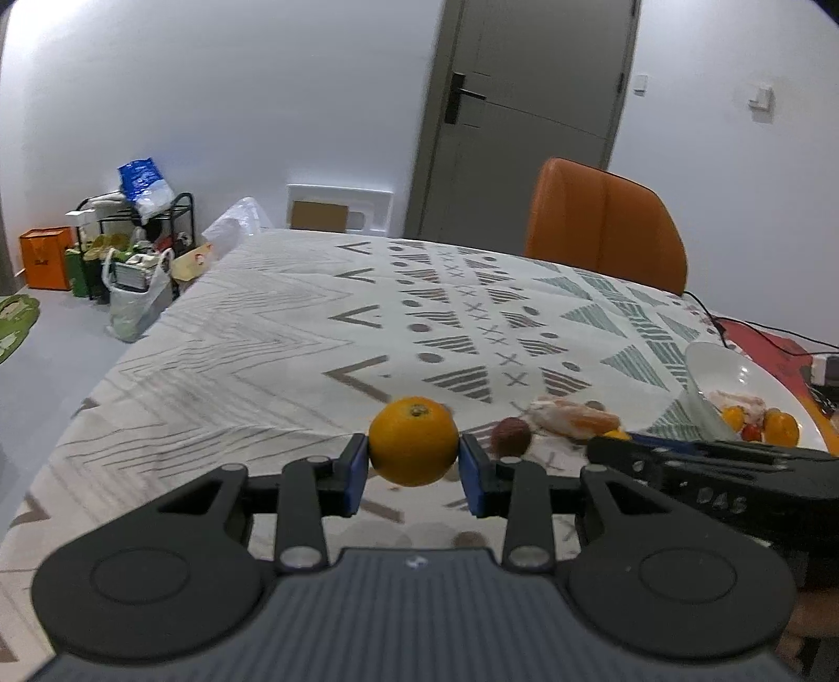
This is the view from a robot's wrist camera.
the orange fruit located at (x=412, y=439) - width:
0.03 metres
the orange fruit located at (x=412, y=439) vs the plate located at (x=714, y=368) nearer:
the orange fruit
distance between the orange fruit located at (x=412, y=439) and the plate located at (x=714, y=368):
0.37 metres
